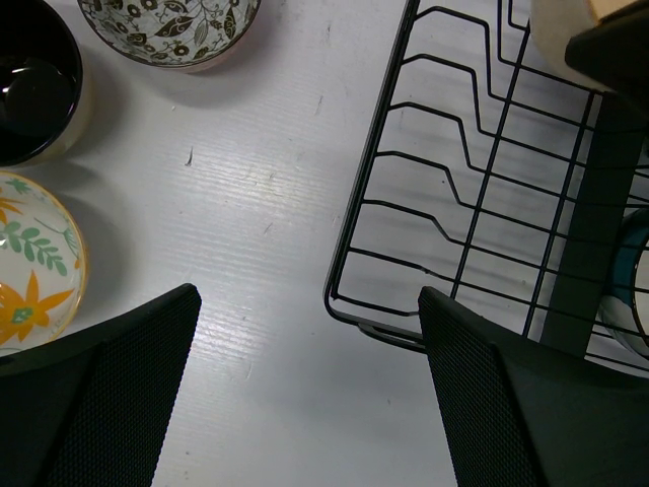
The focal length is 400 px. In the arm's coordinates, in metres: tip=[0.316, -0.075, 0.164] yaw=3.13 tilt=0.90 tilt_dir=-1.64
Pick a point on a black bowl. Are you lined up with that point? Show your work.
Black bowl: pixel (30, 86)
Where the gripper would land, going straight down: (301, 272)
Offset right in the picture ≈ -0.200 m
Offset up in the picture ≈ 0.133 m
Picture right, in the arm's axes = (cos(yaw), sin(yaw)) = (cos(3.13), sin(3.13)) = (-1.000, 0.012)
Picture up, in the arm's axes = (-sin(yaw), cos(yaw)) = (-0.012, -1.000)
Move = offset right * picture right + offset up * picture up = -0.200 * (-1.000, 0.012) + 0.133 * (-0.012, -1.000) = (0.198, -0.135) m
New position = tip + move = (0.316, -0.075) + (0.198, -0.135) = (0.514, -0.210) m
Length of the move = sqrt(0.198^2 + (-0.135)^2) = 0.240 m
Lined up (within 0.02 m)? 0.240 >= 0.02, so no
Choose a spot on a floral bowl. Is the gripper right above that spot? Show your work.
Floral bowl: pixel (30, 265)
Where the gripper would land, going straight down: (301, 272)
Offset right in the picture ≈ -0.199 m
Offset up in the picture ≈ 0.003 m
Picture right, in the arm's axes = (cos(yaw), sin(yaw)) = (cos(3.13), sin(3.13)) = (-1.000, 0.012)
Picture up, in the arm's axes = (-sin(yaw), cos(yaw)) = (-0.012, -1.000)
Move = offset right * picture right + offset up * picture up = -0.199 * (-1.000, 0.012) + 0.003 * (-0.012, -1.000) = (0.199, -0.005) m
New position = tip + move = (0.316, -0.075) + (0.199, -0.005) = (0.515, -0.080) m
Length of the move = sqrt(0.199^2 + (-0.005)^2) = 0.199 m
Lined up (within 0.02 m)? 0.199 >= 0.02, so no
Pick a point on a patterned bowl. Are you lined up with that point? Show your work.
Patterned bowl: pixel (167, 25)
Where the gripper would land, going straight down: (301, 272)
Offset right in the picture ≈ -0.102 m
Offset up in the picture ≈ 0.181 m
Picture right, in the arm's axes = (cos(yaw), sin(yaw)) = (cos(3.13), sin(3.13)) = (-1.000, 0.012)
Picture up, in the arm's axes = (-sin(yaw), cos(yaw)) = (-0.012, -1.000)
Move = offset right * picture right + offset up * picture up = -0.102 * (-1.000, 0.012) + 0.181 * (-0.012, -1.000) = (0.100, -0.182) m
New position = tip + move = (0.316, -0.075) + (0.100, -0.182) = (0.416, -0.257) m
Length of the move = sqrt(0.100^2 + (-0.182)^2) = 0.208 m
Lined up (within 0.02 m)? 0.208 >= 0.02, so no
